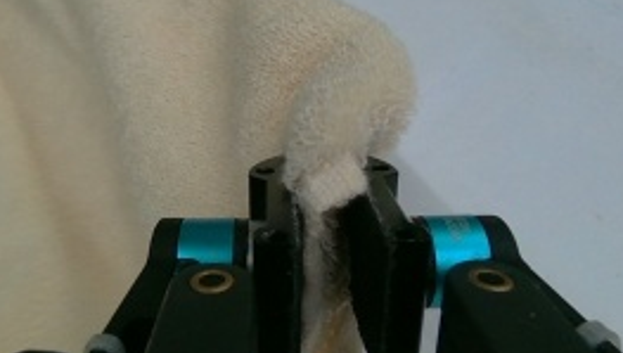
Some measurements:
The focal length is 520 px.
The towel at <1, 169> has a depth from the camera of 222 millimetres.
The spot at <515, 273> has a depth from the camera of 73 millimetres.
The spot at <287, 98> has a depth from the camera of 156 millimetres.
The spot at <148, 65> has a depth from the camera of 188 millimetres.
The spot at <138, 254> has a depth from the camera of 195 millimetres.
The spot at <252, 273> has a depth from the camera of 78 millimetres.
